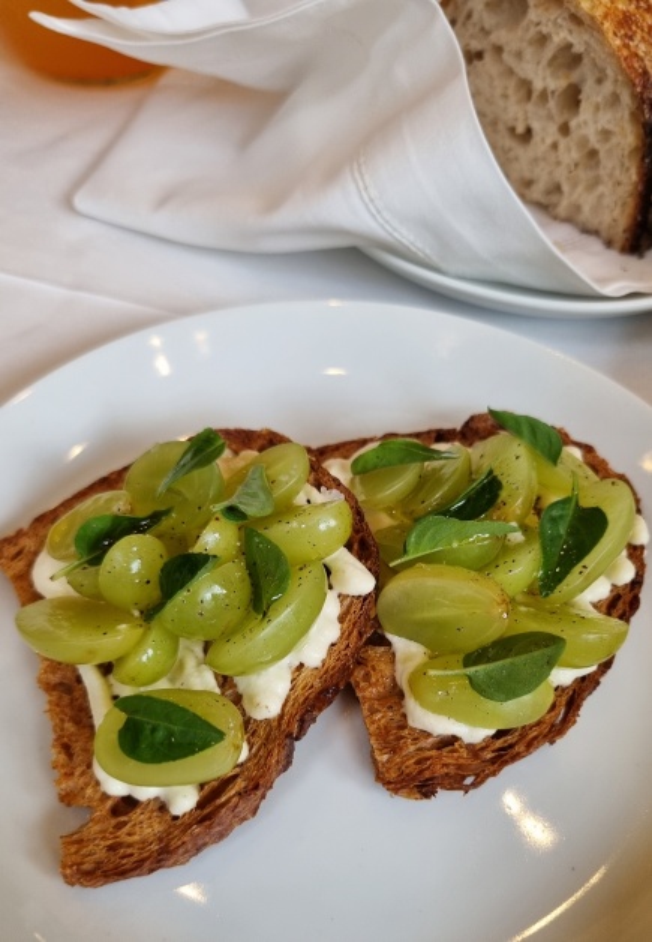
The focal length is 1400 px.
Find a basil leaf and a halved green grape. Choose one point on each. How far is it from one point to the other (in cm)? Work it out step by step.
Basil leaf: pixel (447, 534), depth ≈ 26.0 cm
Halved green grape: pixel (177, 767), depth ≈ 24.1 cm
Offset across the image ≈ 6.2 cm
Depth offset = 26.0 − 24.1 = 1.9 cm
Distance = √(offset across the image² + depth offset²) = √(6.2² + 1.9²) = 6.5 cm
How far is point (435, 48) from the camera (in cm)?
33.0
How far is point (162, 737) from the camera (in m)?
0.240
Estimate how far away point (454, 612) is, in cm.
25.6
